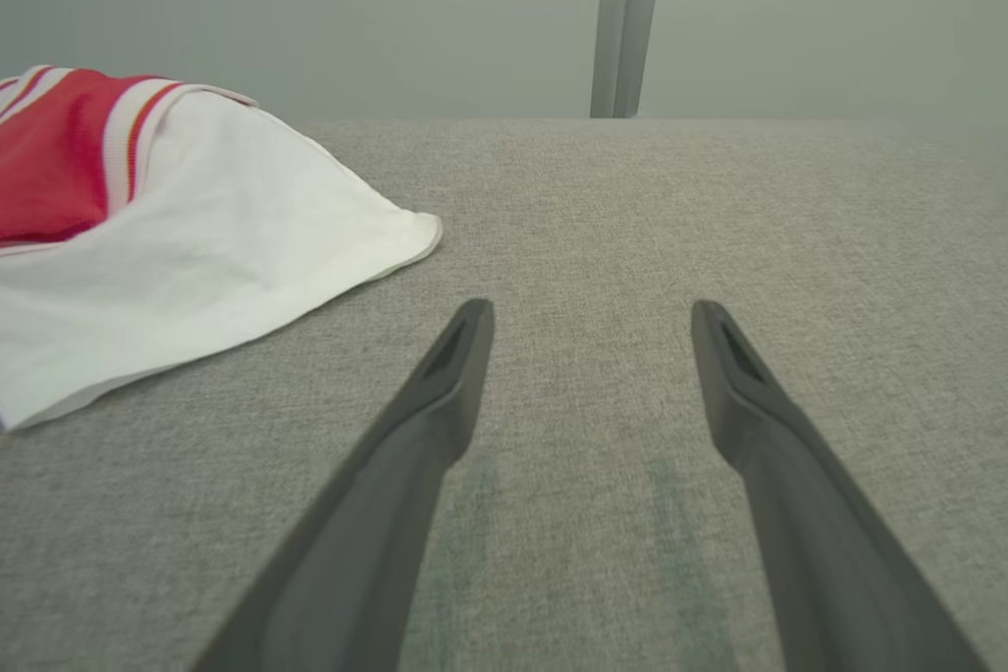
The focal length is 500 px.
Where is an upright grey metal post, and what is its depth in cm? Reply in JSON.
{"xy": [624, 29], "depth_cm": 54.9}
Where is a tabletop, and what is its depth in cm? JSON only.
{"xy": [841, 242], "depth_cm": 20.9}
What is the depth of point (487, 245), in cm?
18.9
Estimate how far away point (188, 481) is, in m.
0.12
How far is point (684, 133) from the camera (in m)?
0.28
